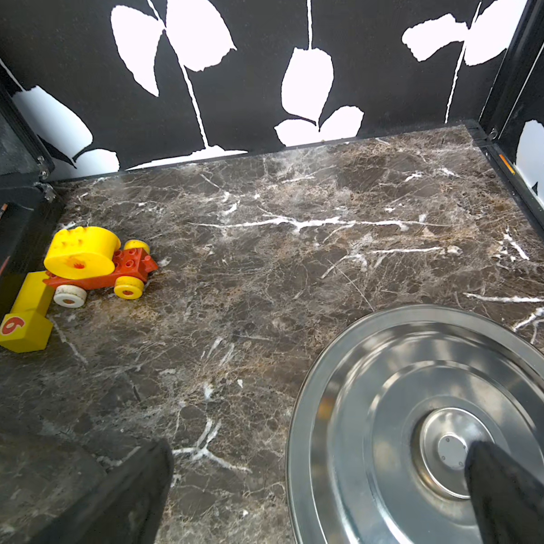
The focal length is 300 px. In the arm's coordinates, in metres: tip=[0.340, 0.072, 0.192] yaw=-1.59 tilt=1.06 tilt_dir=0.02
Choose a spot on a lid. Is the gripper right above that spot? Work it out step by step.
Lid: at (426, 380)
Going straight down, the gripper lands at: (332, 482)
Gap right in the picture ≈ 0.085 m
Gap up in the picture ≈ 0.071 m
Picture right, in the arm's axes = (cos(yaw), sin(yaw)) = (cos(-1.59), sin(-1.59)) = (-0.019, -1.000)
Picture up, in the arm's axes = (-sin(yaw), cos(yaw)) = (1.000, -0.019)
Move = gap right × picture right + gap up × picture up = 0.085 × (-0.019, -1.000) + 0.071 × (1.000, -0.019) = (0.069, -0.086) m
New position = tip + move = (0.340, 0.072) + (0.069, -0.086) = (0.409, -0.014) m
Length of the move = √(0.069² + (-0.086)²) = 0.110 m
Lined up (within 0.02 m)? 0.110 ≥ 0.02, so no
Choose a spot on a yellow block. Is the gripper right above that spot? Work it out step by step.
Yellow block: at (81, 250)
Going straight down, the gripper lands at: (332, 482)
Gap right in the picture ≈ -0.241 m
Gap up in the picture ≈ 0.176 m
Picture right, in the arm's axes = (cos(yaw), sin(yaw)) = (cos(-1.59), sin(-1.59)) = (-0.019, -1.000)
Picture up, in the arm's axes = (-sin(yaw), cos(yaw)) = (1.000, -0.019)
Move = gap right × picture right + gap up × picture up = -0.241 × (-0.019, -1.000) + 0.176 × (1.000, -0.019) = (0.181, 0.238) m
New position = tip + move = (0.340, 0.072) + (0.181, 0.238) = (0.521, 0.310) m
Length of the move = √(0.181² + 0.238²) = 0.299 m
Lined up (within 0.02 m)? 0.299 ≥ 0.02, so no
